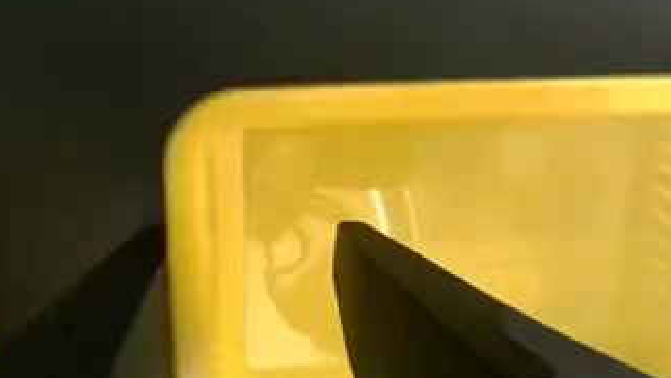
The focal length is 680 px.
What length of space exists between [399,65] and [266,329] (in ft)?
0.204

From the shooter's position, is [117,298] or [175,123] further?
[175,123]

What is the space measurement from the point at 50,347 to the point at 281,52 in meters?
0.089

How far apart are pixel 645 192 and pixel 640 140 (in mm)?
11

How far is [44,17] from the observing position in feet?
0.408

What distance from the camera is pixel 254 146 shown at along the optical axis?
0.137 meters

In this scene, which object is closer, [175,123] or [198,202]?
[198,202]

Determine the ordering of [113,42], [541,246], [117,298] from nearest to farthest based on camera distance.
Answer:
[117,298] → [113,42] → [541,246]

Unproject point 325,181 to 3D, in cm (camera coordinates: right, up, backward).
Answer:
(-0.3, 0.2, -13.8)

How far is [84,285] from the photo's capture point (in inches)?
3.07

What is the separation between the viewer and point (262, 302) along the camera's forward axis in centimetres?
14.3

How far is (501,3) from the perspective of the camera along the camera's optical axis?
5.81 inches

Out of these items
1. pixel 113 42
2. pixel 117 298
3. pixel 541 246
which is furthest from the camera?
pixel 541 246

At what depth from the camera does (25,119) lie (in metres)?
0.129

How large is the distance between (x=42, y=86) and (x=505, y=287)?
10.7cm

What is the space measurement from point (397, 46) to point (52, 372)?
10.5cm

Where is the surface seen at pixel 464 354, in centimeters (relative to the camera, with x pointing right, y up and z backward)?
(1.2, -1.7, -7.3)

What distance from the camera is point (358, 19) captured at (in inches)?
5.54

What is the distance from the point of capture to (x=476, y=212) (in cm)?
14.9

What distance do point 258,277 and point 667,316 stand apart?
9.3 cm

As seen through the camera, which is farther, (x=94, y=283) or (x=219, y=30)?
(x=219, y=30)

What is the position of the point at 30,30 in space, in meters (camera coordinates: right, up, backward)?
(-0.060, 0.031, -0.124)

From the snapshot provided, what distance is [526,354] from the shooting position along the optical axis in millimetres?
72
